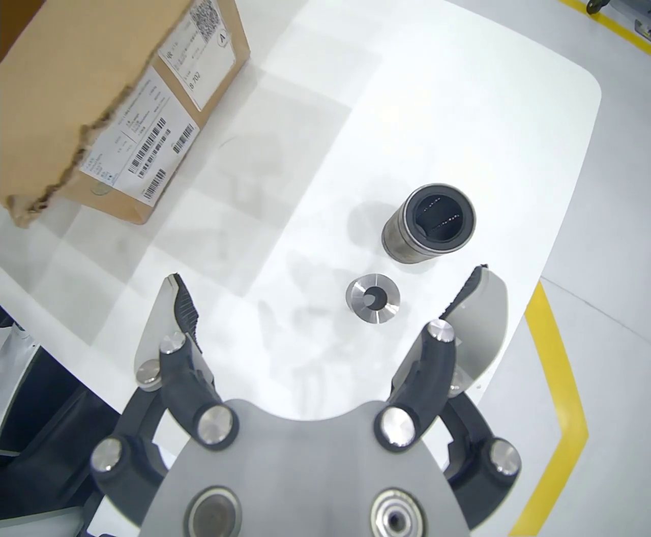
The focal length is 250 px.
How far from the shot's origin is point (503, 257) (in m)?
0.23

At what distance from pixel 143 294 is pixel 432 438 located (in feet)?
1.04

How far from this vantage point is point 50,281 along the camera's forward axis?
26.1cm

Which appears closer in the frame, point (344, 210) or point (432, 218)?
point (432, 218)

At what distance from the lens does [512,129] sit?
0.24 m

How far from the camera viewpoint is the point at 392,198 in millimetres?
242

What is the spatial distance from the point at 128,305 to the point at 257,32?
35.0cm

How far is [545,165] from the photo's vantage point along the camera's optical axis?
231 millimetres

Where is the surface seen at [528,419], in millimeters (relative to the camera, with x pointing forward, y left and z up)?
(708, -693, -515)

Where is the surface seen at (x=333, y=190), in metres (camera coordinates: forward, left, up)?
(0.248, -0.019, 0.071)

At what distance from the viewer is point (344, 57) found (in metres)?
0.27

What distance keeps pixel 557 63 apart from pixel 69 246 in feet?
1.98

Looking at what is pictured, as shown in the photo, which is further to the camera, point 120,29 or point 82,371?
point 82,371

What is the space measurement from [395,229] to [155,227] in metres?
0.24

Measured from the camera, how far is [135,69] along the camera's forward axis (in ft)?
0.25

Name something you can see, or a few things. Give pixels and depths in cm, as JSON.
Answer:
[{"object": "table", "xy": [407, 102], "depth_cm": 25.2}, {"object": "bearing", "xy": [428, 222], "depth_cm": 21.7}, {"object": "collet", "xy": [374, 298], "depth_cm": 18.5}]

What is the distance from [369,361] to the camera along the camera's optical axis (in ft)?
0.74
